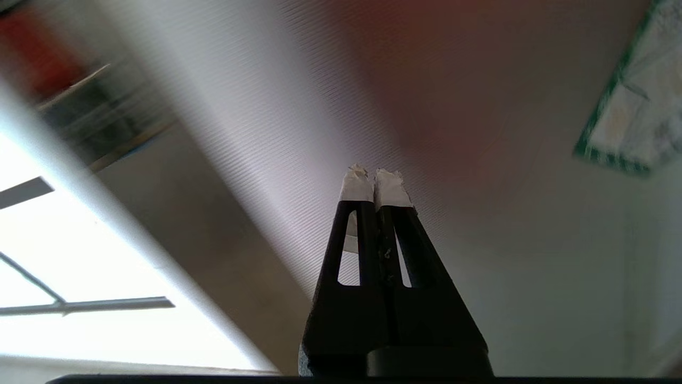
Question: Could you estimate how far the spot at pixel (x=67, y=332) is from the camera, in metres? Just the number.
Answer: 1.88

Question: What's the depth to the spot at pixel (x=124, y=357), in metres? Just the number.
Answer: 1.89

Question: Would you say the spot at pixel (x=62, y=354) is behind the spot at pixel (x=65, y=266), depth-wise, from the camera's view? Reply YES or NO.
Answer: YES

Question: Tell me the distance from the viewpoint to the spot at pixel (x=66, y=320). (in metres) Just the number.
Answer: 1.79

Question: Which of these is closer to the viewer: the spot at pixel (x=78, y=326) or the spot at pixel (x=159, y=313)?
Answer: spot at pixel (x=159, y=313)

